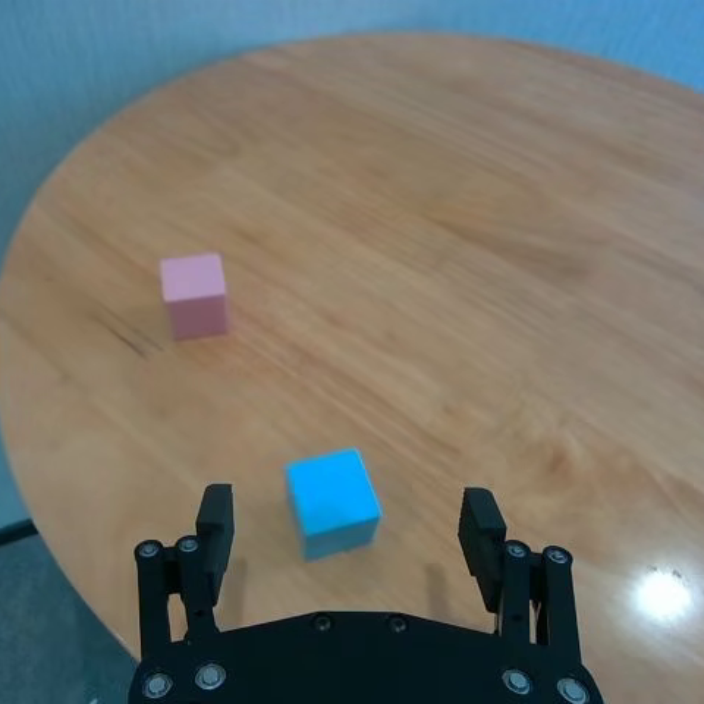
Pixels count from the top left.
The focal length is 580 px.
What would you say the width of the light blue block at <333, 499> is? Round it.
Around 3 centimeters across.
Tell which is farther away: the pink block at <195, 294> or the light blue block at <333, 499>.
The pink block is further.
